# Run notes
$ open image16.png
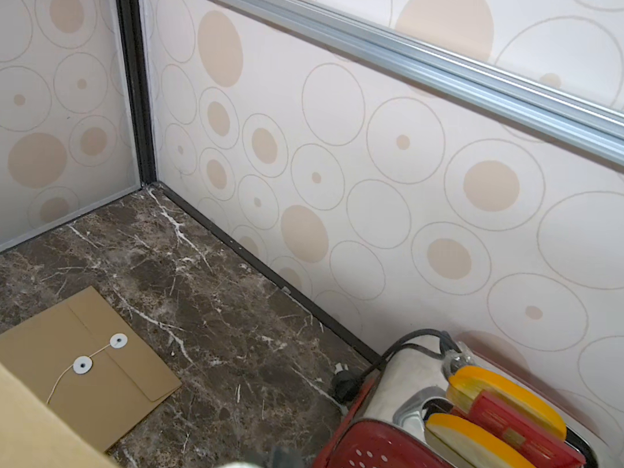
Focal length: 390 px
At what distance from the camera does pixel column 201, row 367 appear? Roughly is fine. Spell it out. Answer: Twenty-three inches.
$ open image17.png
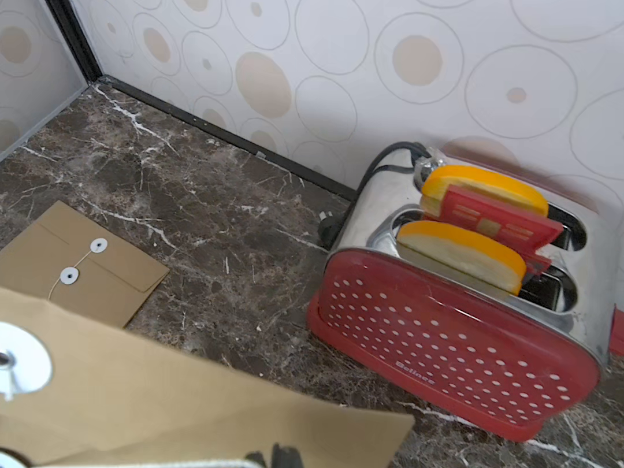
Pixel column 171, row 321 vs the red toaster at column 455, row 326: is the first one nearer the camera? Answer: No.
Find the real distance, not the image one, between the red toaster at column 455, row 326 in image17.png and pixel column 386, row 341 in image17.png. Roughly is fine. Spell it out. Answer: Four inches.
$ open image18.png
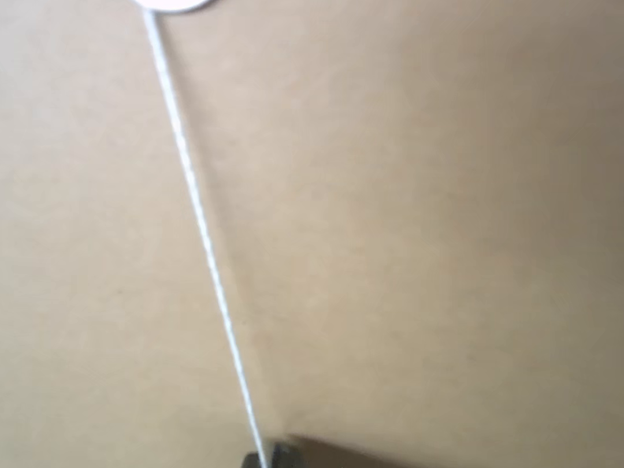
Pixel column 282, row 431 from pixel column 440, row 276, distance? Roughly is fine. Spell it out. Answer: Two inches.
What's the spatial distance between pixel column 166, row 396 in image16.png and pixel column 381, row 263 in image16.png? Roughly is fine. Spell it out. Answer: Fourteen inches.
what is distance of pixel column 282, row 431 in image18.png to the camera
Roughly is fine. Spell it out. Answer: Three inches.
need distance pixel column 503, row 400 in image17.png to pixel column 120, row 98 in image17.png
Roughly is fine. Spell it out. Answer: Thirty-one inches.
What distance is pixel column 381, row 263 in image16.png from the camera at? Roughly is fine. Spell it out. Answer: Twenty-four inches.
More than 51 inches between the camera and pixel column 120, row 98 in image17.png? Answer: No.
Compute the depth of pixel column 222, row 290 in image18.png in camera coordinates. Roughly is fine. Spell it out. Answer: Three inches.
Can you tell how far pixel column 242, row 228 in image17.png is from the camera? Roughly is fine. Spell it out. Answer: Twenty-three inches.
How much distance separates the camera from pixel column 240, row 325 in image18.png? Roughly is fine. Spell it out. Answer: Three inches.
